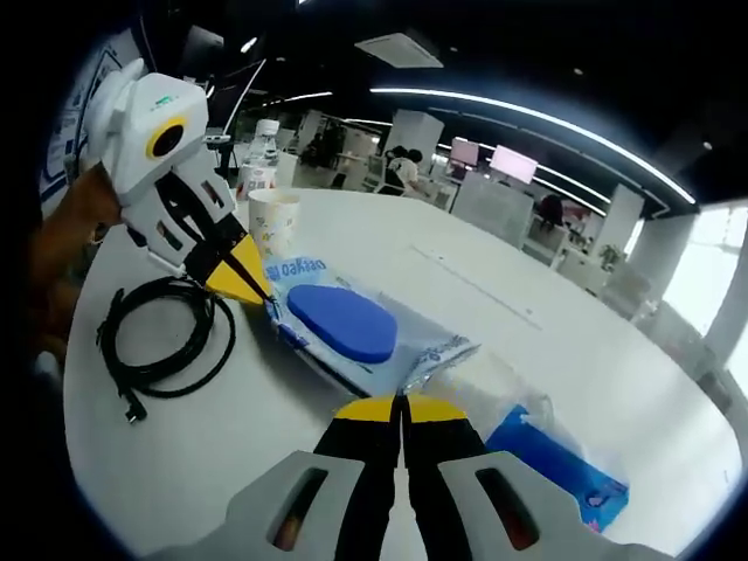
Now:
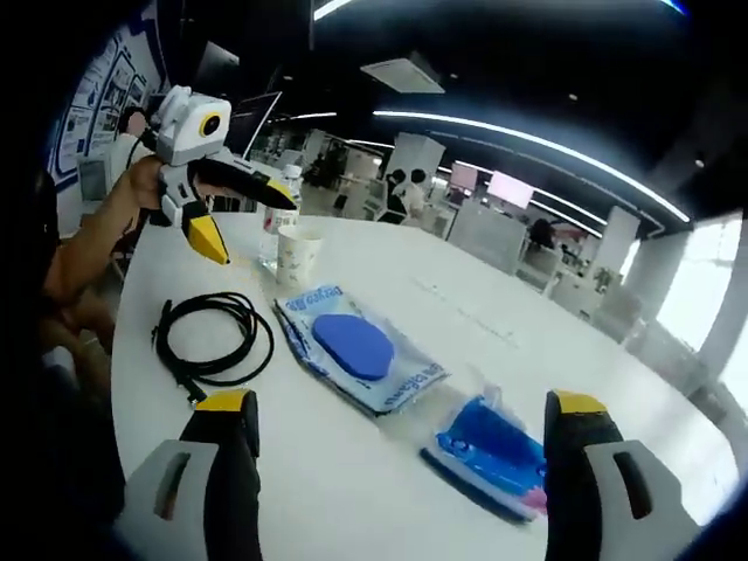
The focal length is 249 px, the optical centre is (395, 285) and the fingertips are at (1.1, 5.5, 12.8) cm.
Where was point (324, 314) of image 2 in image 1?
[303, 284]
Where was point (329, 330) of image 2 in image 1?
[310, 302]
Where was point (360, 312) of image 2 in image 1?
[348, 286]
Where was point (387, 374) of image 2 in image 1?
[392, 354]
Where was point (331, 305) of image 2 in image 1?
[312, 278]
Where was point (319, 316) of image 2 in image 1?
[296, 285]
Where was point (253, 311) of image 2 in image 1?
[212, 294]
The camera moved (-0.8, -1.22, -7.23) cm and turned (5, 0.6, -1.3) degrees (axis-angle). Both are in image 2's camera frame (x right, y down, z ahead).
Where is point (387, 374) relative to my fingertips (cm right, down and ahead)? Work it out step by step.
In image 1: (392, 354)
Lens distortion: small
Without the rotation = (392, 354) rotated by (-5, -0.6, 1.3) degrees = (387, 378)
Parallax in y = 378 − 374 = 4 px, too small to triangulate
Depth ≈ 25.2 cm
Right of the camera ≈ -0.9 cm
Down from the camera ≈ 9.5 cm
From the fingertips = (right, down, depth) − fingertips = (-0.9, 9.5, 25.2) − (1.1, 5.5, 12.8) = (-2.0, 4.0, 12.4) cm
Between the fingers? no
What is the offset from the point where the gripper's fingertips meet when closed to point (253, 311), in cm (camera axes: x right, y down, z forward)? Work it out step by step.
In image 1: (212, 294)
Lens distortion: too large to triangulate
Depth ≈ 26.0 cm
Right of the camera ≈ -17.0 cm
Down from the camera ≈ 3.1 cm
From the fingertips = (right, down, depth) − fingertips = (-17.0, 3.1, 26.0) − (1.1, 5.5, 12.8) = (-18.1, -2.4, 13.2) cm
Between the fingers? no
